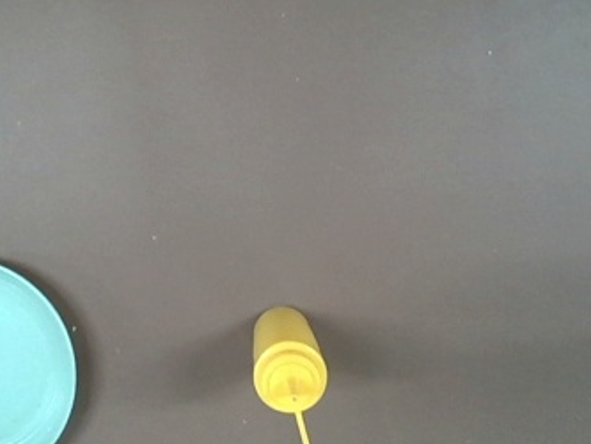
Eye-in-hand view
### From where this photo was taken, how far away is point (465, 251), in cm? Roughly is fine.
59

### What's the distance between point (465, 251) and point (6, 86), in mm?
412

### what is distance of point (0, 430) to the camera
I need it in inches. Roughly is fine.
23

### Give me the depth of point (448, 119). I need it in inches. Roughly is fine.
23

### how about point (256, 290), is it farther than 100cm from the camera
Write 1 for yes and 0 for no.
0

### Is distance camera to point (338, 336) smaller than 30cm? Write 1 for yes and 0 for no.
0

